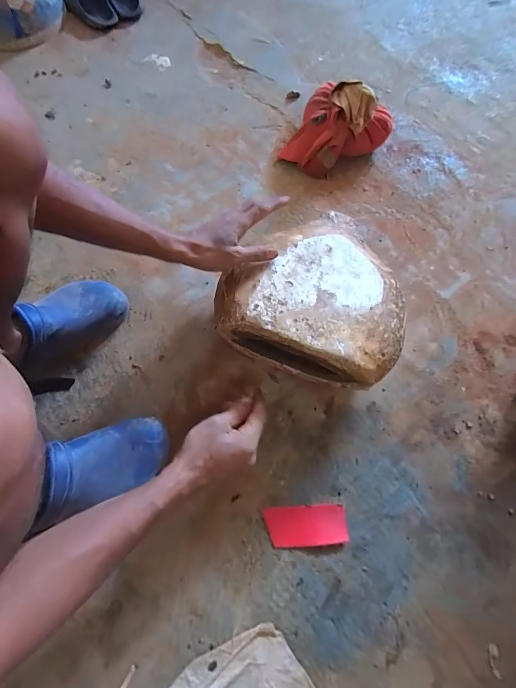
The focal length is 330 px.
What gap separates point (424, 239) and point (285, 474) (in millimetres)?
482

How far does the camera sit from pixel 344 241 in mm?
495

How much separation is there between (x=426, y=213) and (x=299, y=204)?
0.239 metres

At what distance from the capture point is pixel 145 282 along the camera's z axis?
0.581m

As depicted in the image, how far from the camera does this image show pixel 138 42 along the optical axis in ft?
2.543

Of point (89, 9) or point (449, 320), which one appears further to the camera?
point (89, 9)

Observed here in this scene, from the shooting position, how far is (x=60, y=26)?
753 millimetres

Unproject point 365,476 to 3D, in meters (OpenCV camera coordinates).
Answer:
(0.148, 0.181, 0.498)

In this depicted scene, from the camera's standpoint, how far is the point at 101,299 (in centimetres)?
50.5

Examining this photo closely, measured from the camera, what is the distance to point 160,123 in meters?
0.685

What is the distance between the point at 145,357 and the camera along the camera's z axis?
1.771 feet

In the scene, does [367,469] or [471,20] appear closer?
[367,469]

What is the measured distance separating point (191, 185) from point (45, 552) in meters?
0.626

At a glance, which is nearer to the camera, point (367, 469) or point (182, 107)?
point (367, 469)

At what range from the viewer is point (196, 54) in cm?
77.5

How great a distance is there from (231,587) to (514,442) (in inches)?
17.43

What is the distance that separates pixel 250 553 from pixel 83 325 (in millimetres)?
409

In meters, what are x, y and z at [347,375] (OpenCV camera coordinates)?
(0.116, 0.037, 0.454)

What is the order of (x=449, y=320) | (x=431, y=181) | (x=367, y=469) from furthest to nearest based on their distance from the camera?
1. (x=431, y=181)
2. (x=449, y=320)
3. (x=367, y=469)

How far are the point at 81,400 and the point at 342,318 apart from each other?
0.418 meters

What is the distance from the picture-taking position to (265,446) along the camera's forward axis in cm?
50.6

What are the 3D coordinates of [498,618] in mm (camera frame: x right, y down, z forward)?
(285, 323, 454)

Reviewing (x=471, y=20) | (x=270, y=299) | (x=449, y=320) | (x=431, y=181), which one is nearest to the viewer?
(x=270, y=299)
